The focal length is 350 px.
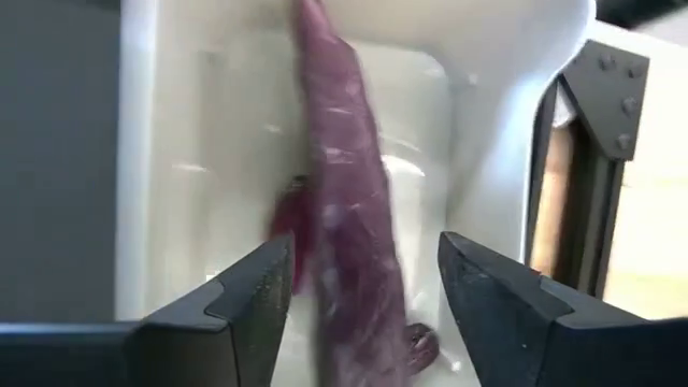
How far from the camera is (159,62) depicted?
157 millimetres

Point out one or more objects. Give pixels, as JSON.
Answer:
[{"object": "long purple eggplant", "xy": [344, 184]}]

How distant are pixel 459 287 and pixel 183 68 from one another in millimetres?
148

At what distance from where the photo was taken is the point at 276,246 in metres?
0.092

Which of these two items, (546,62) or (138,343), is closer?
(138,343)

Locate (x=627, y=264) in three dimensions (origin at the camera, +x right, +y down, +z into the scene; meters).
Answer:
(0.177, 0.045, 0.216)

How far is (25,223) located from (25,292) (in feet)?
0.101

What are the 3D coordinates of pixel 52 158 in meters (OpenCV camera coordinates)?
(-0.128, -0.015, 0.152)

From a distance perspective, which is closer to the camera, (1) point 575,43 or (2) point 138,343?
(2) point 138,343

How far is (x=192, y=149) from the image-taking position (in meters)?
0.164

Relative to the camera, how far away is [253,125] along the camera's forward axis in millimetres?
165

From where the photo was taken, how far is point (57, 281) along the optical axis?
0.506 feet

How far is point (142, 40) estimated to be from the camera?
0.514 feet

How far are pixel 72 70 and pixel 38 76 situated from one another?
1.3 cm

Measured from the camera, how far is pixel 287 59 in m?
0.166

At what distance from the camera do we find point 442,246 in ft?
0.353

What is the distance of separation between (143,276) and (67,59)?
102 mm

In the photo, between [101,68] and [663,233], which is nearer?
[101,68]
